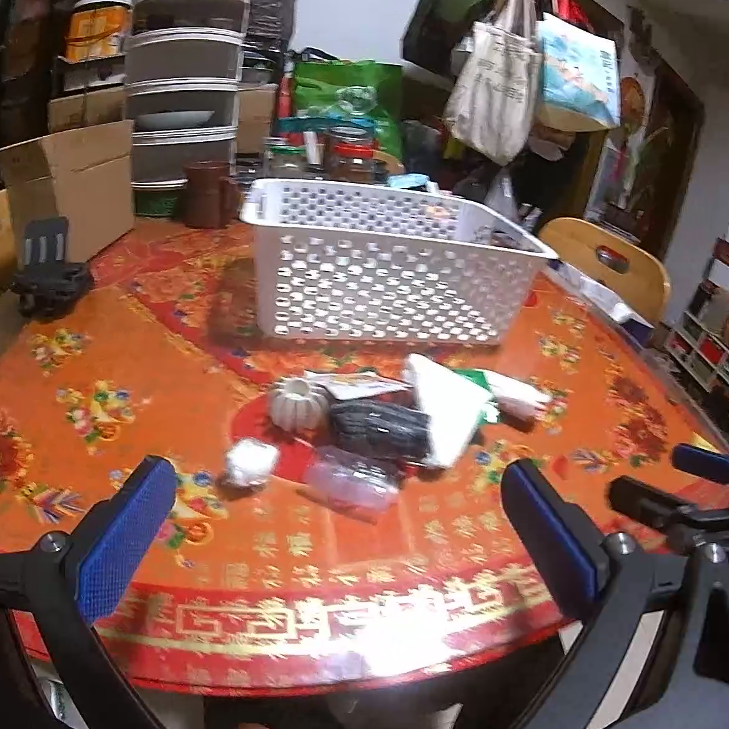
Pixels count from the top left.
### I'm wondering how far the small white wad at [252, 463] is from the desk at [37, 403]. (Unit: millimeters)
~210 mm

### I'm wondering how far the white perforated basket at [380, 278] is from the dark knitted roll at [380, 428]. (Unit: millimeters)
~138 mm

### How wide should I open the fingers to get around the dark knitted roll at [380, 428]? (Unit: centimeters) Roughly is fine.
4 cm, roughly.

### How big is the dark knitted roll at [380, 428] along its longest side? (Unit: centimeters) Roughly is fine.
It's 7 cm long.

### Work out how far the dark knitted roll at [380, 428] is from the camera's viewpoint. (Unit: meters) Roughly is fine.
Close to 0.24 m.

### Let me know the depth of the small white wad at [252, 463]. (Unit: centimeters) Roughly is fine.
23 cm, roughly.

